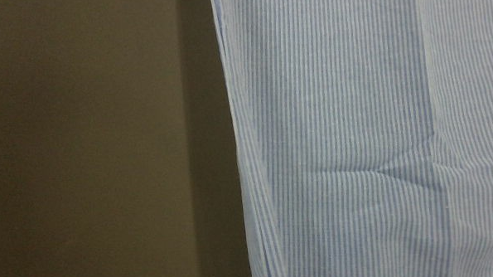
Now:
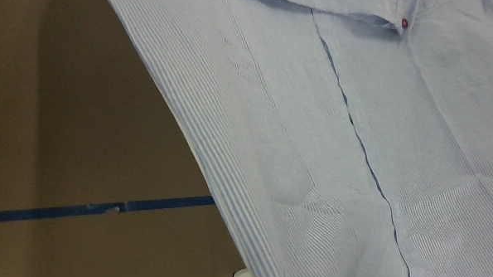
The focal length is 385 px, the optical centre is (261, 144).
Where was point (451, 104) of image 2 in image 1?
out of view
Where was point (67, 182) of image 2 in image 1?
out of view
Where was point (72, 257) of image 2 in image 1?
out of view
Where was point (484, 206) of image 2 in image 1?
out of view
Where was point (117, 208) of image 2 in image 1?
out of view
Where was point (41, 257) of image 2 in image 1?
out of view
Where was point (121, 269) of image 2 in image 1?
out of view
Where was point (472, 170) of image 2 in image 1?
out of view
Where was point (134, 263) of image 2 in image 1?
out of view
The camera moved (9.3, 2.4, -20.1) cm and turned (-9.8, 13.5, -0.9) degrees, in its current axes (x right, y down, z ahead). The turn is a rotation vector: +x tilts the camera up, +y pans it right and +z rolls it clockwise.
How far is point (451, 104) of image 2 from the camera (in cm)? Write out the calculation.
In image 1: out of view, so can't triangulate
Depth by eye ≈ 45.7 cm
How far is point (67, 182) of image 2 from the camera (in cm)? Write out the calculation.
In image 1: out of view, so can't triangulate
Depth by eye ≈ 36.4 cm
